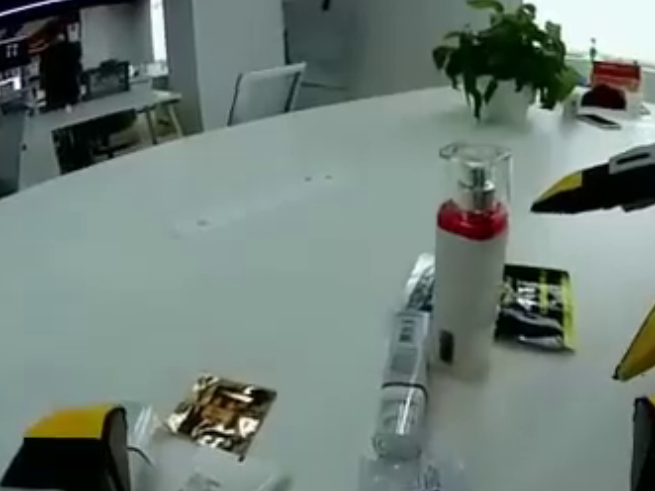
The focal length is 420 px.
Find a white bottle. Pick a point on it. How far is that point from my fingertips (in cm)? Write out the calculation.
Where the fingertips would meet: pixel (373, 374), depth ≈ 12.4 cm
White bottle: pixel (471, 244), depth ≈ 24.0 cm
Forward = object depth − fingertip depth = 24.0 − 12.4 = 11.6 cm
Right of the fingertips ≈ 5.5 cm
Down from the fingertips ≈ -3.2 cm
Straight-line distance = √(forward² + right² + down²) = √(11.6² + 5.5² + (-3.2)²) = 13.2 cm
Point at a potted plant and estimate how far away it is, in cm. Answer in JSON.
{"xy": [505, 66], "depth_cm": 93.6}
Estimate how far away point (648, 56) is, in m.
1.88
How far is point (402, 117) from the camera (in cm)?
111.8
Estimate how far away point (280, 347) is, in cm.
32.2
